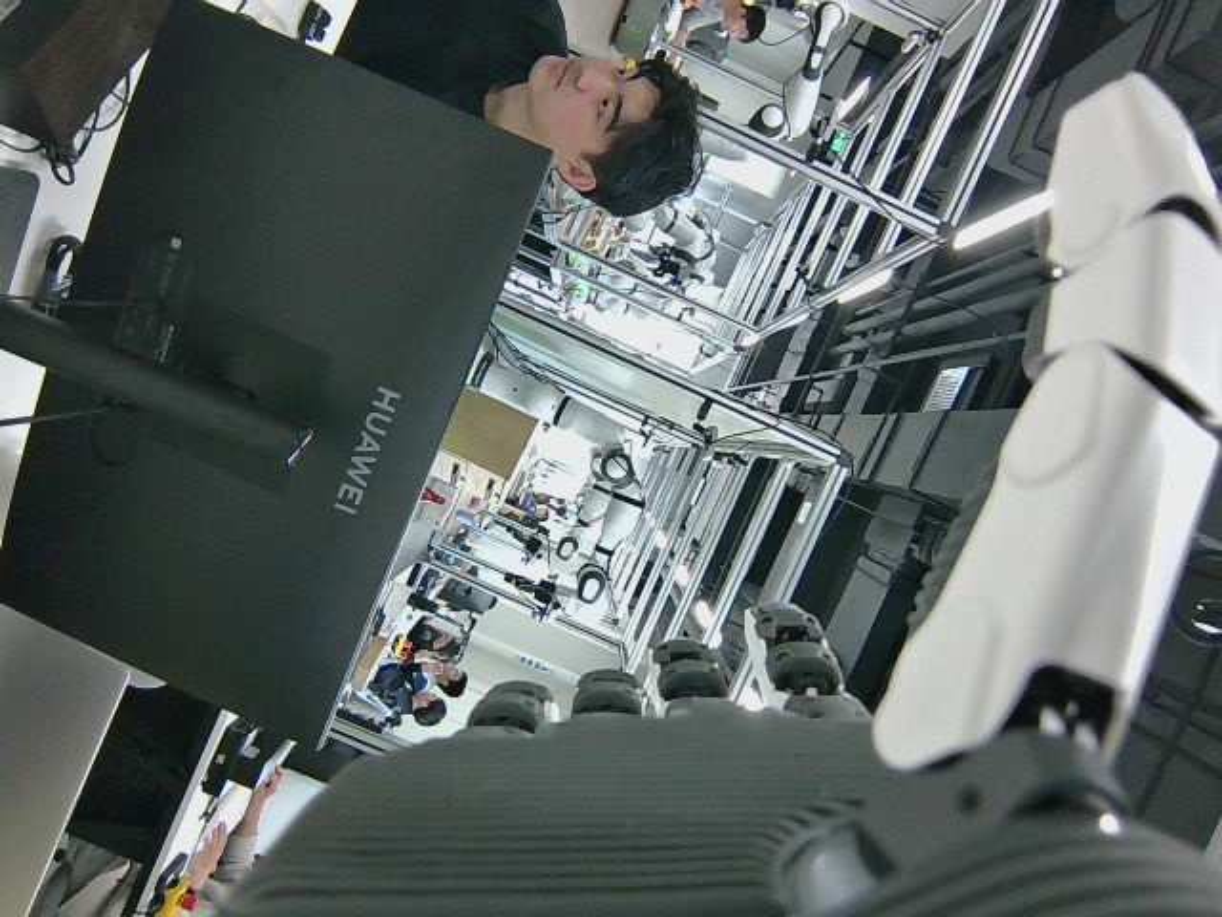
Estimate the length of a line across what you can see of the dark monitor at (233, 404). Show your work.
True size ≈ 52.2 cm
Opposite edges: (132, 664), (364, 73)
Size in pixels = √((364 - 132)² + (664 - 73)²) = 635 px
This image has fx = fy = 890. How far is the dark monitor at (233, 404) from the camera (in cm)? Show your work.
Distance from the camera = focal length × true size / size in pixels = 890 × 52.2 / 635 = 73.2 cm
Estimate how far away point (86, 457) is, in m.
0.720
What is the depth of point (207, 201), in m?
0.679
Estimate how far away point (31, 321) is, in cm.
61.0
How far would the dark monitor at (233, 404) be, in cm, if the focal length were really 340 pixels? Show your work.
Distance from the camera = focal length × true size / size in pixels = 340 × 52.2 / 635 = 27.9 cm
